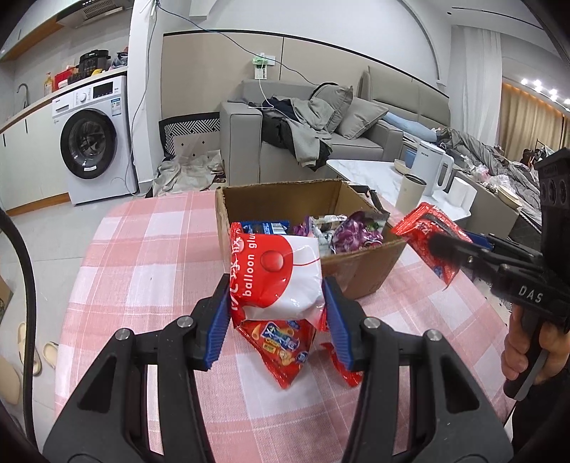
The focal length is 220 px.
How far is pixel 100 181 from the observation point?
1.41 meters

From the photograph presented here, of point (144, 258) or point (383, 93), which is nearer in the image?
point (144, 258)

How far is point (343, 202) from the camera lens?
16.50 inches

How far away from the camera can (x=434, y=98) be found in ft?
8.12

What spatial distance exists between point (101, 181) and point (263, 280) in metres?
2.05

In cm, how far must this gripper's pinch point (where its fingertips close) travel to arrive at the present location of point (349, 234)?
19.1

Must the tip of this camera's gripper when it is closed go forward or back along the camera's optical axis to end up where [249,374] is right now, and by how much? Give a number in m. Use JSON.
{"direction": "forward", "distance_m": 0.103}

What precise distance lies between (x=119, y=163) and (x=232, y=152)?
0.99 m

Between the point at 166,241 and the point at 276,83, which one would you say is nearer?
the point at 166,241

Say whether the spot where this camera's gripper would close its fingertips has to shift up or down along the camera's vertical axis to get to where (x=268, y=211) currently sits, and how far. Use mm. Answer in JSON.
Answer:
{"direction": "up", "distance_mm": 58}

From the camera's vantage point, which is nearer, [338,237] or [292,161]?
[338,237]

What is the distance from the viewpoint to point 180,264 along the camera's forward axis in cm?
37.6

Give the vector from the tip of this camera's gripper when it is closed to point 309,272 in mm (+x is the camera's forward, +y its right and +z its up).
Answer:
(-22, 15, 10)

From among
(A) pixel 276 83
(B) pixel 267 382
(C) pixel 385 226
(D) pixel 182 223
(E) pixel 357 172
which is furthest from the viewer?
(A) pixel 276 83

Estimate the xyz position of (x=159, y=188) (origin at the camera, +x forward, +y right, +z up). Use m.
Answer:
(1.653, -1.011, 0.300)

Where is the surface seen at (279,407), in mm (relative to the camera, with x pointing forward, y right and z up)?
(198, 0, -222)

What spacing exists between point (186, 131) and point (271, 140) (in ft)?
3.65

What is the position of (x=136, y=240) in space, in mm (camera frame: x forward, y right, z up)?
(411, -315, -36)

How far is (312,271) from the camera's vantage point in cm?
10.9

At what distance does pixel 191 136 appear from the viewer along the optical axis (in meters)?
2.06

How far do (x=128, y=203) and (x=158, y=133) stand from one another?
1.66 meters

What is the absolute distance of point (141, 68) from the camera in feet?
3.52

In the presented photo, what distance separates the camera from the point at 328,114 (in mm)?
1749

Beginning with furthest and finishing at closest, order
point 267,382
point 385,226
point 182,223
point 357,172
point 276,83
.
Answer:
point 276,83 > point 357,172 > point 182,223 > point 385,226 > point 267,382

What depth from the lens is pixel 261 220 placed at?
405 millimetres

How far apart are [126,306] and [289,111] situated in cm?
178.9

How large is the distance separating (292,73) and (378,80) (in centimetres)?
114.8
